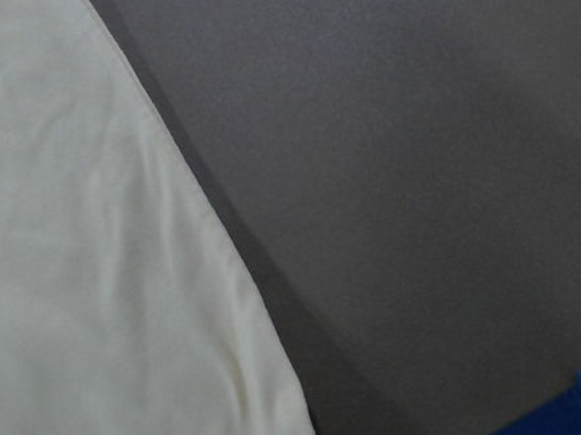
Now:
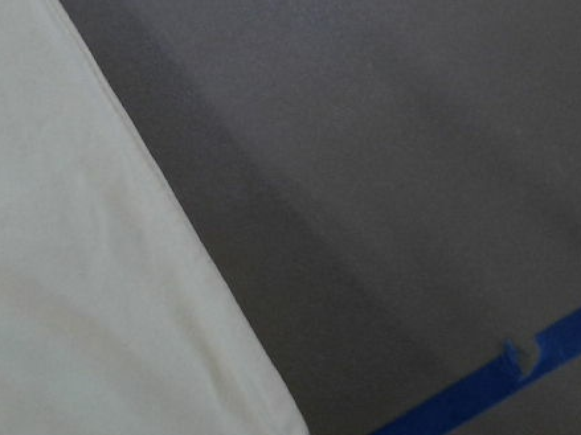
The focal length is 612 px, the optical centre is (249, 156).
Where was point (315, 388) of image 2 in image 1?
[358, 422]
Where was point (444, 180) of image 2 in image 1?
[499, 188]
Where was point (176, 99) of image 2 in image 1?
[200, 103]
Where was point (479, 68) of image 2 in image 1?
[536, 63]
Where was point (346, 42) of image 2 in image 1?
[385, 38]
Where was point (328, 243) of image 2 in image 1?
[370, 260]
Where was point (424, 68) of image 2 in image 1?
[473, 64]
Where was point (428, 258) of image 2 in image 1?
[483, 276]
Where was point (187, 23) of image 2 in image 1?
[211, 21]
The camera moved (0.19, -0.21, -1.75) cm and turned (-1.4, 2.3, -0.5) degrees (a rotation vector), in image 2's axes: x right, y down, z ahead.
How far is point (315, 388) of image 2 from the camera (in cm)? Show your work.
Same point in image 1: (358, 422)
Lens distortion: small
With the camera's turn undone = (358, 422) rotated by (1.4, -2.3, 0.5) degrees = (330, 404)
Disparity in y = 404 − 388 = 16 px
Pixels from centre = 404 − 156 = 248 px
Depth = (focal length × move down − pixels from centre × move ahead) / disparity = (612 × (-0.21) − 248 × (-1.75)) / 16 = (-128.52 − (-434)) / 16 = 305.48 / 16 = 19.1 cm
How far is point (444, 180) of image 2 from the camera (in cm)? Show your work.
Same point in image 1: (499, 188)
Lens distortion: small
With the camera's turn undone = (499, 188) rotated by (1.4, -2.3, 0.5) degrees = (470, 175)
Disparity in x = 470 − 444 = 26 px
Pixels from centre = 470 − 249 = 221 px
Depth = (focal length × move right − pixels from centre × move ahead) / disparity = (612 × 0.19 − 221 × (-1.75)) / 26 = (116.28 − (-386.75)) / 26 = 503.03 / 26 = 19.3 cm
